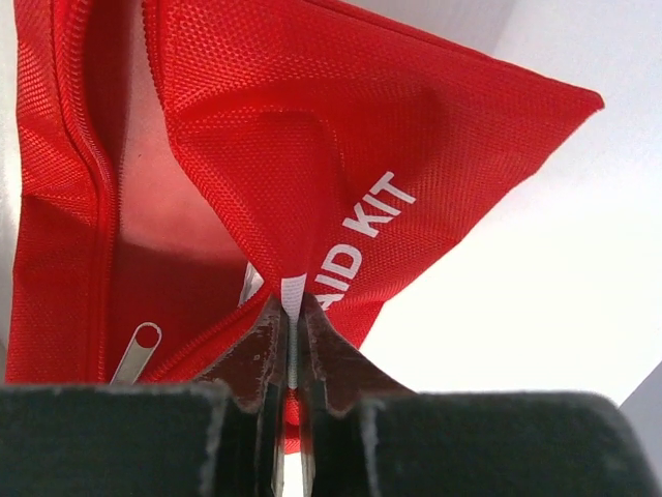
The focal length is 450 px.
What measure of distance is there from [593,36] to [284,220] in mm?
119

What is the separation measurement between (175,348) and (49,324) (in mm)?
42

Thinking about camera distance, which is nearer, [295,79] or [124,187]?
[295,79]

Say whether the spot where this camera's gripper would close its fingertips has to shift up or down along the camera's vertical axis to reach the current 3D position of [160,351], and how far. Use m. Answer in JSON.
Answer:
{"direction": "down", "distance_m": 0.020}

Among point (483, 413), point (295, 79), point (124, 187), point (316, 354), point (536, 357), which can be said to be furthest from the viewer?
point (536, 357)

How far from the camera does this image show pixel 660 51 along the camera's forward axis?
15.8 cm

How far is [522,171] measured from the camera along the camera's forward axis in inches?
5.51

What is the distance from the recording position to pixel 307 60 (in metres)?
0.11

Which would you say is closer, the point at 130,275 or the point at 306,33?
the point at 306,33

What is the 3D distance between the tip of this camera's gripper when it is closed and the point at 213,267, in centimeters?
3.2

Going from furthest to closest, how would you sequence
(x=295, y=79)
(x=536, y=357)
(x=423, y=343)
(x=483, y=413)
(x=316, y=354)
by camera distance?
1. (x=536, y=357)
2. (x=423, y=343)
3. (x=295, y=79)
4. (x=316, y=354)
5. (x=483, y=413)

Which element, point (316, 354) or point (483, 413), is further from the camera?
point (316, 354)

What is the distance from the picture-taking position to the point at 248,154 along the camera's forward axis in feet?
0.38

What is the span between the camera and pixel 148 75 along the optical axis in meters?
0.12

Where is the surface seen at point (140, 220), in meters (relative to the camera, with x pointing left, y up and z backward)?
(0.064, 0.009, -0.143)

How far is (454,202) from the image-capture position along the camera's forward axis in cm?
14.0

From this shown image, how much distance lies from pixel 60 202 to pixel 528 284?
18.8 cm

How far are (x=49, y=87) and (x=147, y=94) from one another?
0.03m

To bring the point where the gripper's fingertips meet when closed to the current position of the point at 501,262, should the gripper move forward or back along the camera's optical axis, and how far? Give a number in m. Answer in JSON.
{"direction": "forward", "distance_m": 0.043}

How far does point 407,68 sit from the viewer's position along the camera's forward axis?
0.11 m

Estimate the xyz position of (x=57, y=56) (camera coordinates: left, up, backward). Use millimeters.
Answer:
(70, 49, -108)

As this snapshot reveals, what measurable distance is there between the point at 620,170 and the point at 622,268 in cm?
5.2

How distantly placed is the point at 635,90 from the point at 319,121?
0.394 ft

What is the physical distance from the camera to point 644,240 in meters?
0.20

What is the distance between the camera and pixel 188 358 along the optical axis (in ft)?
0.49

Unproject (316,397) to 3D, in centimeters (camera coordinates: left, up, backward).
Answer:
(0.2, -2.3, -6.9)

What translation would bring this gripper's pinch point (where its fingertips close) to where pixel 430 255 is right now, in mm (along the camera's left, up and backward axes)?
(-46, 15, -4)
